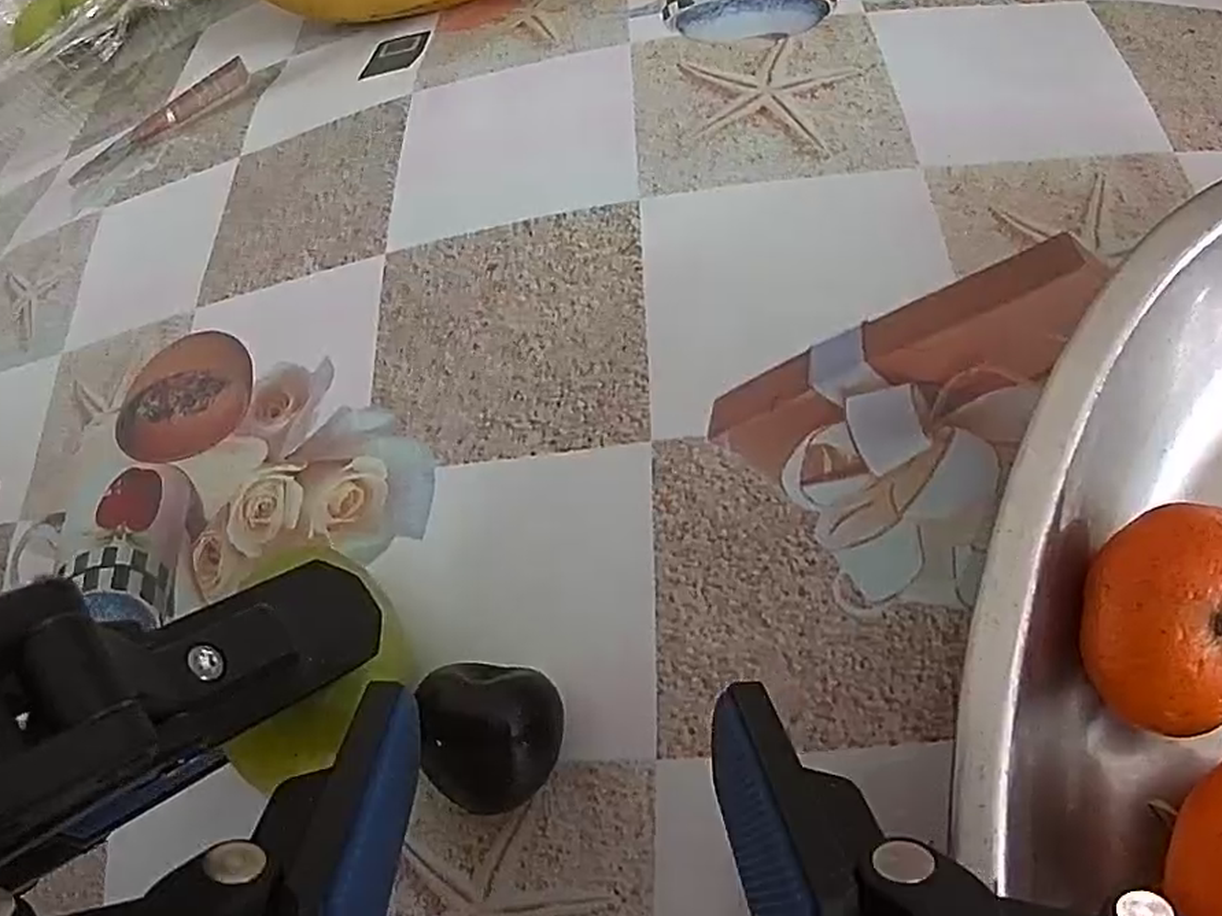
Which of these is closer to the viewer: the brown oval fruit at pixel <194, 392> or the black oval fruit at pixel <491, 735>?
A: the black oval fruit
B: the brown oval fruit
A
